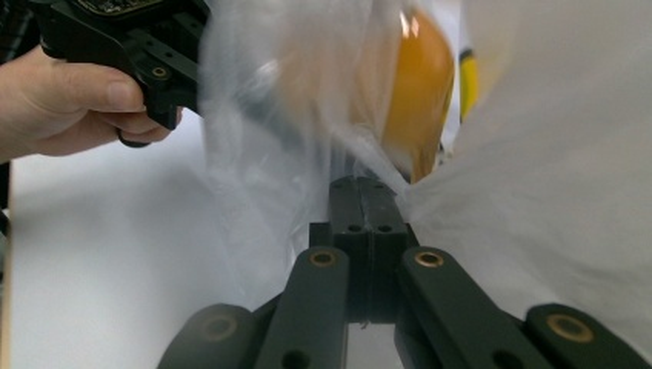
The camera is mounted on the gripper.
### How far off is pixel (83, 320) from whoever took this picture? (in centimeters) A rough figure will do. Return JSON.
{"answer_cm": 21}

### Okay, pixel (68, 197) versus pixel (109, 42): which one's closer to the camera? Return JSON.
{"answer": "pixel (109, 42)"}

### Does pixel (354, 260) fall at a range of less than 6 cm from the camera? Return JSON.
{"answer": false}

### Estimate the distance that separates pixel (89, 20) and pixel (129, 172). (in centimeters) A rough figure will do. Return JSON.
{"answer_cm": 18}

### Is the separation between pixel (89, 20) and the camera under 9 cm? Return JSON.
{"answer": false}

